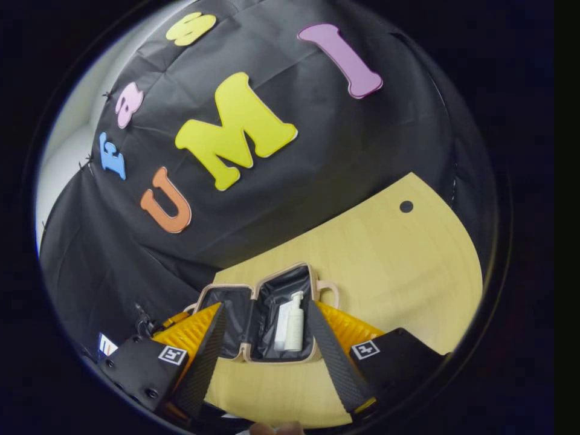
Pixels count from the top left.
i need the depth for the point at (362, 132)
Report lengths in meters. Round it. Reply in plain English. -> The camera is 0.48 m from the point at (362, 132).
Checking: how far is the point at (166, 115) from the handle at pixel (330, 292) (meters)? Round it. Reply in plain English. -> About 0.88 m, straight-line.
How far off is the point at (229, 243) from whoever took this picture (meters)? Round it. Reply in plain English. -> Looks like 0.85 m.
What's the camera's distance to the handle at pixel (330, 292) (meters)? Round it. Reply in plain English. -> 0.52 m from the camera.
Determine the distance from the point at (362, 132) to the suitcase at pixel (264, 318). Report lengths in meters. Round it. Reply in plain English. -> That's roughly 0.70 m.
